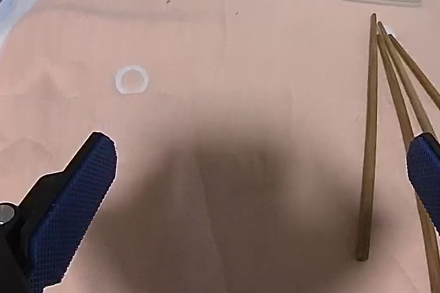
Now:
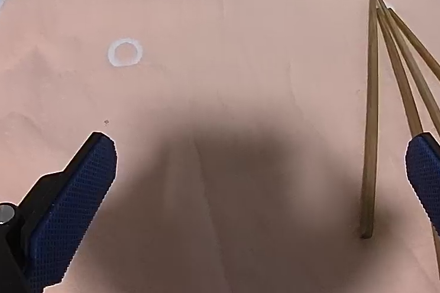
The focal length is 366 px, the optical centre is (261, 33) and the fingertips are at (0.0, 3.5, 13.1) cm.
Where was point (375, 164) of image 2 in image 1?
[372, 189]
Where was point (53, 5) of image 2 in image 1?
[60, 29]
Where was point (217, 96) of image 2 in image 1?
[221, 122]
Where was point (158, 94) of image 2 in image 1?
[164, 121]
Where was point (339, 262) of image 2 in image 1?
[337, 280]
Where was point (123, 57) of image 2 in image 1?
[130, 84]
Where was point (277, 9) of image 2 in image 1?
[280, 36]
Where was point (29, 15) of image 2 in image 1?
[37, 39]
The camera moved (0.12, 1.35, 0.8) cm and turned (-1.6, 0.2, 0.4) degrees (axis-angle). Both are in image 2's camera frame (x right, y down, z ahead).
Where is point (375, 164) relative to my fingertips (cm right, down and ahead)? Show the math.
In image 1: (372, 189)
Lens distortion: too large to triangulate
Estimated depth ~ 20.7 cm
Right of the camera ~ 7.0 cm
Down from the camera ~ 8.1 cm
From the fingertips = (right, down, depth) - fingertips = (7.0, 8.1, 20.7) - (0.0, 3.5, 13.1) = (7.0, 4.6, 7.6) cm
Is that point where the fingertips would close? no
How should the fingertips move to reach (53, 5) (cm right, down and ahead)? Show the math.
In image 1: (60, 29)
Lens distortion: too large to triangulate
Estimated depth ~ 25.2 cm
Right of the camera ~ -16.3 cm
Down from the camera ~ -2.2 cm
From the fingertips = (right, down, depth) - fingertips = (-16.3, -2.2, 25.2) - (0.0, 3.5, 13.1) = (-16.3, -5.7, 12.1) cm
Is that point where the fingertips would close? no
